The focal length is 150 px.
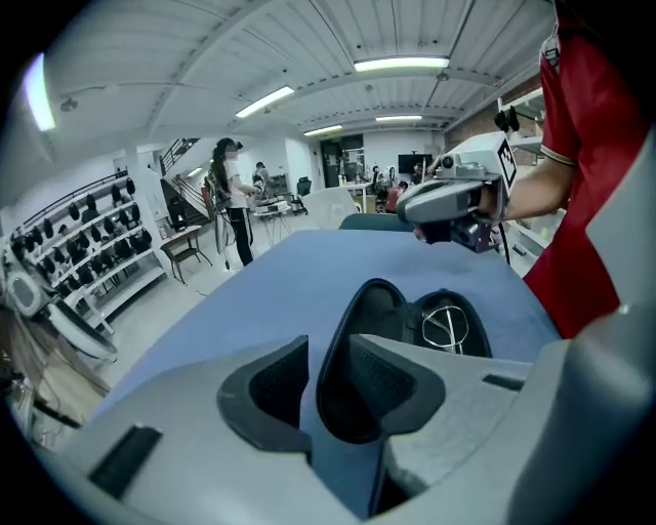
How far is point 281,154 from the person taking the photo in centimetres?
404.9

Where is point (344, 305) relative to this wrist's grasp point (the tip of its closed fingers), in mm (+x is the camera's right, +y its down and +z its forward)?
(17, 19, 132)

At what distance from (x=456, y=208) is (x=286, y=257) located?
368 mm

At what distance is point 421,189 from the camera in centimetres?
18.3

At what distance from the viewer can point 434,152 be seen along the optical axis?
412.7 centimetres

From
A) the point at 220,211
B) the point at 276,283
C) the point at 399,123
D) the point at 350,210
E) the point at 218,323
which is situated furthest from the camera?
the point at 399,123

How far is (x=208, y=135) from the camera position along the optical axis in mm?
2609

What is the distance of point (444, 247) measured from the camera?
13.71 inches

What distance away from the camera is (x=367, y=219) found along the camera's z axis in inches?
21.39

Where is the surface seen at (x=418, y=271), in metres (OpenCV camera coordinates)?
(0.180, 0.022, 0.287)

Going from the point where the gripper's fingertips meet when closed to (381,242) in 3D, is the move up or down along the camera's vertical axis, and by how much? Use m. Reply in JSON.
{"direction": "up", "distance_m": 0.102}

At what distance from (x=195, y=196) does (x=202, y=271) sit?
4925 millimetres

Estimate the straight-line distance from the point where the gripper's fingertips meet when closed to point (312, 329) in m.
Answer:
0.113

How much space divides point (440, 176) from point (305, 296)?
29.0 cm

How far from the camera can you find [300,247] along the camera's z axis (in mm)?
445

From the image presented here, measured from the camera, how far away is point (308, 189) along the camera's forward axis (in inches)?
181.34

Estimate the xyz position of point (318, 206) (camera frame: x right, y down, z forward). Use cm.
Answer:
(-5.7, -27.3, 76.4)

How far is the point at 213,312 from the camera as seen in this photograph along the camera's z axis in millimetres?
245

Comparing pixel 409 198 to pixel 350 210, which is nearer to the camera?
pixel 409 198

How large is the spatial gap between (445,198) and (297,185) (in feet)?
16.861

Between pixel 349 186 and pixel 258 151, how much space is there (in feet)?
10.969

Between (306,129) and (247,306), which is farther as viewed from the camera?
(306,129)

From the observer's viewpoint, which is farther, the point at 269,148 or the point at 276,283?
the point at 269,148

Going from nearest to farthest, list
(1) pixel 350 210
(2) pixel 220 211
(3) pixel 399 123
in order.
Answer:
(1) pixel 350 210, (2) pixel 220 211, (3) pixel 399 123

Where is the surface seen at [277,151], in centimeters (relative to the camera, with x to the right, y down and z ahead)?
(-158.5, -331.4, 401.7)

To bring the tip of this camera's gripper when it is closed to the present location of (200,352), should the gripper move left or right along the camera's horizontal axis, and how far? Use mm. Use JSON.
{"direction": "left", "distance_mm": 201}

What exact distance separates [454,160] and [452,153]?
0.052 ft
